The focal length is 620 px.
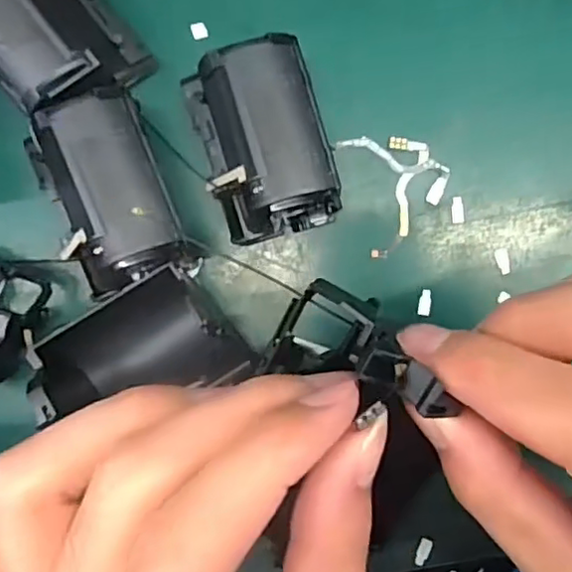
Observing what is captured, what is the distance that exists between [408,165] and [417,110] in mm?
26

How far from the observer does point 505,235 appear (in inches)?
10.53

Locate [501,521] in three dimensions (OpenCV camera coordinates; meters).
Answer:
(0.053, 0.057, 0.144)

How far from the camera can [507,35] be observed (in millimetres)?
266

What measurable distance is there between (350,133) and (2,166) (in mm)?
146

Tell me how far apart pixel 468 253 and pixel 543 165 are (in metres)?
0.054

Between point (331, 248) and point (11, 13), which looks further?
point (331, 248)

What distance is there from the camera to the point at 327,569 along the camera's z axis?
0.443 ft

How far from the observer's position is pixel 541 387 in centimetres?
12.1

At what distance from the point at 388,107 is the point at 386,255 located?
0.217ft

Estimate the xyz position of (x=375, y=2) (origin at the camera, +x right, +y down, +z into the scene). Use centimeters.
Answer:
(4.1, -12.6, 27.1)

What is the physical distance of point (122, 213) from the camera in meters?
0.240

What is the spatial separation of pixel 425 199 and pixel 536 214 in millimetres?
52

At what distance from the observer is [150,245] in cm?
24.4

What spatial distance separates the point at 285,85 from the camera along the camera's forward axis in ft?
0.773

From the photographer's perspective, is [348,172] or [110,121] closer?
[110,121]

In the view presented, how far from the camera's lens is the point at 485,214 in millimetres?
268

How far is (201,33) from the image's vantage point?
0.274 metres

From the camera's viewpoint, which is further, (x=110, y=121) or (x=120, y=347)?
(x=120, y=347)

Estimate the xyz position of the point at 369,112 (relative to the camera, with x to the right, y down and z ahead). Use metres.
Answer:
(0.039, -0.077, 0.273)

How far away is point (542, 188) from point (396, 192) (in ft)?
0.221
